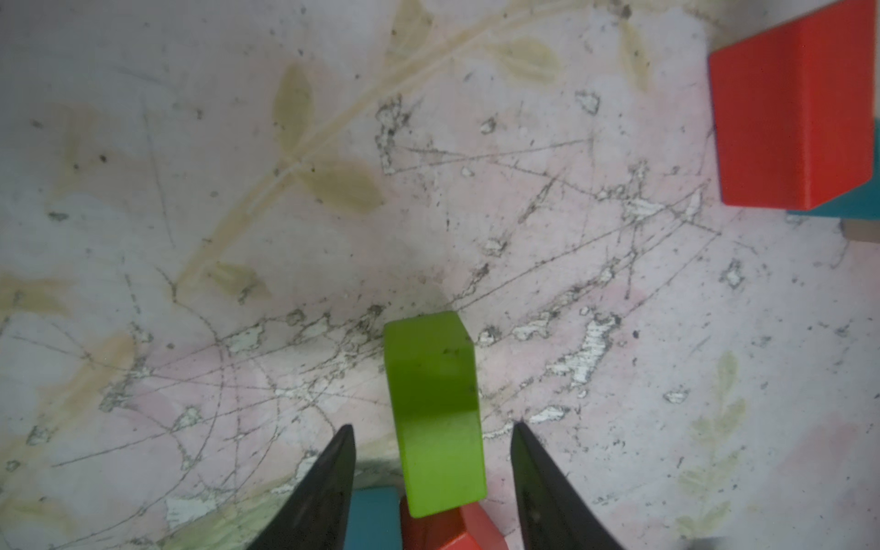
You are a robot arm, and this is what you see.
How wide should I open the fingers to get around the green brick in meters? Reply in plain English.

It measures about 0.028 m.

